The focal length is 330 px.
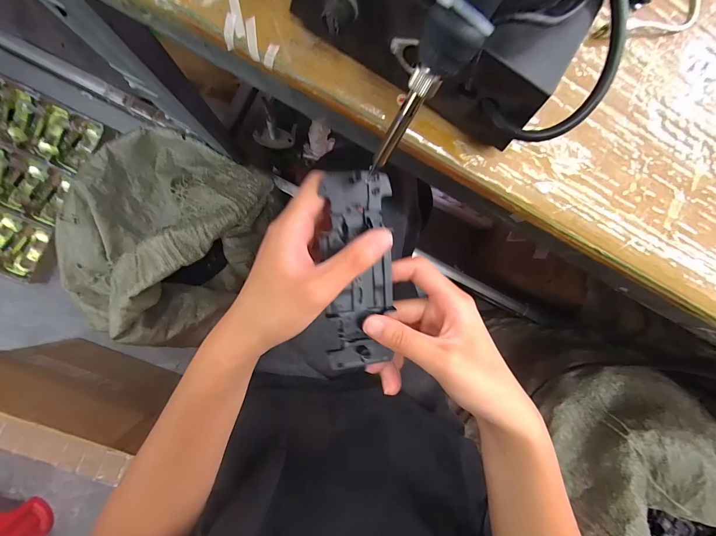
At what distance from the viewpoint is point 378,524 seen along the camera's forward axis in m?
0.285

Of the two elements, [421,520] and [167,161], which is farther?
[167,161]

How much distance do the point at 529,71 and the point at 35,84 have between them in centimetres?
121.4

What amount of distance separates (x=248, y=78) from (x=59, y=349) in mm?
872

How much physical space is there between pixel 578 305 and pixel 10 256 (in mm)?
1383

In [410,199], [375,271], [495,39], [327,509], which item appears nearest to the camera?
[495,39]

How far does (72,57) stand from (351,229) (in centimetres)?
88.1

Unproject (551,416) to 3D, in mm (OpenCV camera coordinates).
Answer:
(317, 244, 537)

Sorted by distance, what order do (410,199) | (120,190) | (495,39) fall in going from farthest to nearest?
(120,190) > (410,199) > (495,39)

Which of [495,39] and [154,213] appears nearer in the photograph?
[495,39]

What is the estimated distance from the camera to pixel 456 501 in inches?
12.85

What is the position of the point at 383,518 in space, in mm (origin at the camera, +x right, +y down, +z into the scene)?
(22, 222, 291)

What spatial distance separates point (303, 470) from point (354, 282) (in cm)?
20.2

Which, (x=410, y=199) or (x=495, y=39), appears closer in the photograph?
(x=495, y=39)

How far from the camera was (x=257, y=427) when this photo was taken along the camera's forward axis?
0.306 metres

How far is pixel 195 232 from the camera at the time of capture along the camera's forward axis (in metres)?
0.543

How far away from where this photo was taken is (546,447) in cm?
21.7

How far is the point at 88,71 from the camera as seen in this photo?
2.296 ft

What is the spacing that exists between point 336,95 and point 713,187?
0.833 ft

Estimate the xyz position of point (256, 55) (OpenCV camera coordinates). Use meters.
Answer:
(-0.056, -0.117, 0.181)

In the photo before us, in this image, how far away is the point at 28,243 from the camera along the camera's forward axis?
0.851 m

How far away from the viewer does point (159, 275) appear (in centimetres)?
53.1

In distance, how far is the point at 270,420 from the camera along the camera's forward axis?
12.60 inches
